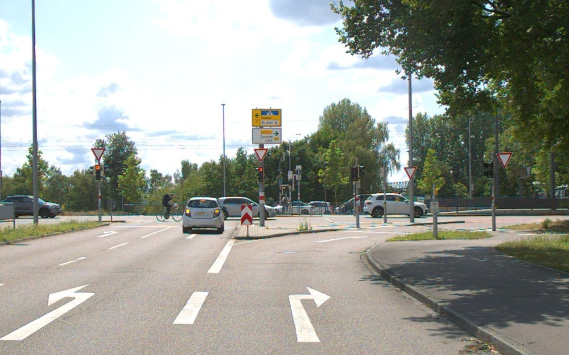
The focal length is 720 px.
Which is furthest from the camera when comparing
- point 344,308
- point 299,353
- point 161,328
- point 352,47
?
point 352,47

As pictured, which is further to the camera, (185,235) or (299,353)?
(185,235)

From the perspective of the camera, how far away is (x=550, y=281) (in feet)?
38.0

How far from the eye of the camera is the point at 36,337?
7.67m

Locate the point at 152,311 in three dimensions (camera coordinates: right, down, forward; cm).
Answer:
(-176, 171, 955)

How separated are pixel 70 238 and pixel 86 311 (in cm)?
1710

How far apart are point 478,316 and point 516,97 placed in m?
12.5

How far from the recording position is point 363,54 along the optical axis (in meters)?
17.1

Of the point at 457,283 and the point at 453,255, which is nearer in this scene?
the point at 457,283

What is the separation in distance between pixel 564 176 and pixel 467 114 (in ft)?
60.5

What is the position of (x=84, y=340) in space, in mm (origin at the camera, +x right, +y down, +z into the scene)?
(-2105, 1639, 7509)

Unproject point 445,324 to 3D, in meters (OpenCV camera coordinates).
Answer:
(2.00, 1.74, 8.94)

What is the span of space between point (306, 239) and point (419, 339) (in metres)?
18.5

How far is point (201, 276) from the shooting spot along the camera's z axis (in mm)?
13808

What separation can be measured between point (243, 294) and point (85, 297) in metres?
2.42

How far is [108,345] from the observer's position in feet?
24.0

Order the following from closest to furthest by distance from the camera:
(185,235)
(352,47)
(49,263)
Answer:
(49,263) < (352,47) < (185,235)

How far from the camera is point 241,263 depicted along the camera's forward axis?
55.1 feet

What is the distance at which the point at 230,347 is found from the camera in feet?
24.4

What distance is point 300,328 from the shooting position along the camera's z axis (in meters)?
8.47

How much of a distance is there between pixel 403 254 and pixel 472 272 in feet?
14.1

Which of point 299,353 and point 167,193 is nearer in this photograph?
point 299,353

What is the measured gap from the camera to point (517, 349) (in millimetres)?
7193
